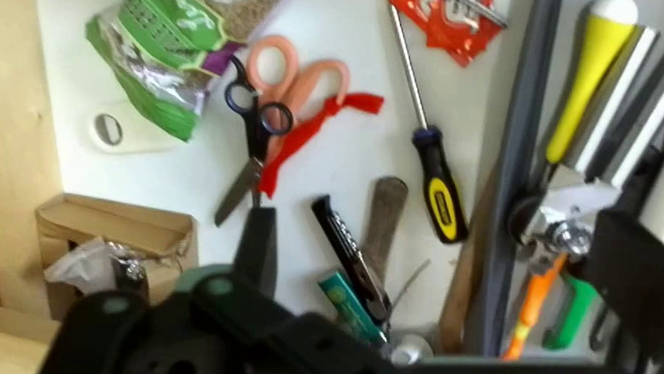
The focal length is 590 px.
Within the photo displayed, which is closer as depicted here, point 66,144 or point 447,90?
point 447,90

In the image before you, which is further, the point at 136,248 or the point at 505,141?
the point at 136,248

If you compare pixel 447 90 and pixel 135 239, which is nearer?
pixel 447 90

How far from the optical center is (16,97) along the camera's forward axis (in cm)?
51.1

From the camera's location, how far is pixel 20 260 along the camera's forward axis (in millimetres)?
548

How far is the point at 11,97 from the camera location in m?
0.51

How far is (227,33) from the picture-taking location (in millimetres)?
433

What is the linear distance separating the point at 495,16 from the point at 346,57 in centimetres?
11.4

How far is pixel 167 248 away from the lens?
0.53 m

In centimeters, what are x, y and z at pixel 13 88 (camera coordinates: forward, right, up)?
(50.5, -27.8, 8.6)

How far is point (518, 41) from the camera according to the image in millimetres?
413

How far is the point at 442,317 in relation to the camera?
51.9 centimetres

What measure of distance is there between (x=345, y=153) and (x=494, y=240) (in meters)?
0.14

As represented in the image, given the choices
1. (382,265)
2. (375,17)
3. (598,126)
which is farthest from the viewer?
(382,265)

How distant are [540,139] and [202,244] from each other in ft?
1.06

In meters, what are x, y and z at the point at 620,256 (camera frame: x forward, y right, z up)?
(0.145, 0.071, -0.017)

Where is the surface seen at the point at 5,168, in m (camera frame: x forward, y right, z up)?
(0.512, -0.288, 0.017)

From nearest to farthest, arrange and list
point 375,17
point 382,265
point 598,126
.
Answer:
point 598,126
point 375,17
point 382,265

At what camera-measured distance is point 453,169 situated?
1.519ft

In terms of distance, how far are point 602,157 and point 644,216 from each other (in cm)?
5.6

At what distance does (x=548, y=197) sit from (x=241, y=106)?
0.24 m

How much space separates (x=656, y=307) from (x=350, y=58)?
0.35 m

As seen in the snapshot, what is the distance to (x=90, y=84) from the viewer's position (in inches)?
20.81
